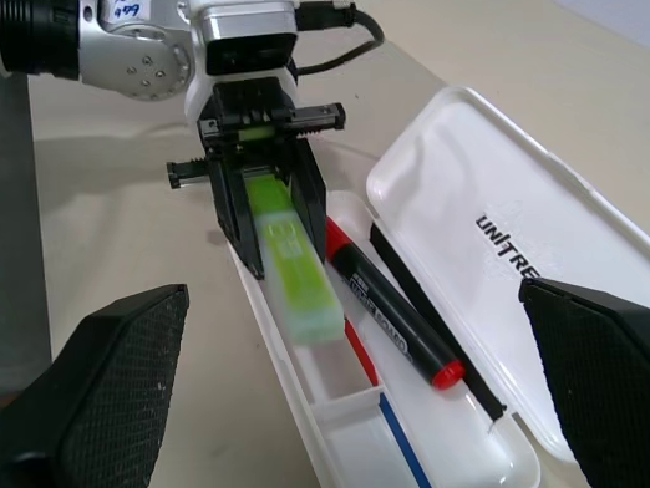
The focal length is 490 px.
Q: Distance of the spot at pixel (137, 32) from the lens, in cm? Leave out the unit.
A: 27.1
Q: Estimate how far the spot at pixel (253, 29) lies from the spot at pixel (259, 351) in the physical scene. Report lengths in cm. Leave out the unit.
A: 15.0
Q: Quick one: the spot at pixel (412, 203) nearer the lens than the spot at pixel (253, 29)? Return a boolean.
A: False
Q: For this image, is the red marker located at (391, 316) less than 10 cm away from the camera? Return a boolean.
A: False
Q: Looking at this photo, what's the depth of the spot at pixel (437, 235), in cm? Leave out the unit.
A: 28.0
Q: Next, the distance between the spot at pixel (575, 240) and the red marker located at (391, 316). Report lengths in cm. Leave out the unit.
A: 9.7
